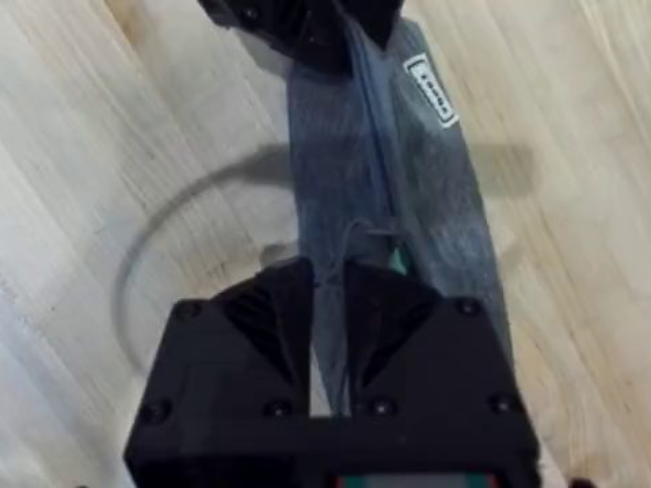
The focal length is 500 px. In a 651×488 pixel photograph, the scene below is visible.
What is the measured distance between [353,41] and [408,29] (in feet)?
0.21

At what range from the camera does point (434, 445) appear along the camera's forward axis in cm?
9.8

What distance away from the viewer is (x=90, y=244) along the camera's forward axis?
0.942 ft

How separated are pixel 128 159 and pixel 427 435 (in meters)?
0.24

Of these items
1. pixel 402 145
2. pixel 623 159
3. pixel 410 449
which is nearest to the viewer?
pixel 410 449

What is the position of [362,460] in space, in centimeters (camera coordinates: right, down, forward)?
(0.7, 4.1, 9.5)

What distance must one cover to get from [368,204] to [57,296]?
0.644ft

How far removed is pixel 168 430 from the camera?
102 mm

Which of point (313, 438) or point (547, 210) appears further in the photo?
point (547, 210)

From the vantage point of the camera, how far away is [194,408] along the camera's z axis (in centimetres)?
10.8

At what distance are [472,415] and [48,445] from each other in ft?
0.98

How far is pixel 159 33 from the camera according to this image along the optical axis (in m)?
0.27

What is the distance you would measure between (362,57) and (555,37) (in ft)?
0.48

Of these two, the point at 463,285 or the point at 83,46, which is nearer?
the point at 463,285

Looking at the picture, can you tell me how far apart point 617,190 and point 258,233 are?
214 mm

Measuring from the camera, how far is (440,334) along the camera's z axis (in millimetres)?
130

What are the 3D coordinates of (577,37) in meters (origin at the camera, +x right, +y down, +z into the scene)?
(0.142, -0.117, 0.279)

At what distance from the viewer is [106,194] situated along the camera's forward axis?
28.3 centimetres

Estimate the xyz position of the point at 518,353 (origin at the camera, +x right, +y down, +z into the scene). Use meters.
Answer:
(0.119, 0.067, 0.307)

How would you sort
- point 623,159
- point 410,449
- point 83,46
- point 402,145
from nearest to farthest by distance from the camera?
point 410,449, point 402,145, point 83,46, point 623,159

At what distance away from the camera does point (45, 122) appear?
10.84 inches

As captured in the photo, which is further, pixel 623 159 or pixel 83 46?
pixel 623 159

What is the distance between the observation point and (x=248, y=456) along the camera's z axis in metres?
0.10
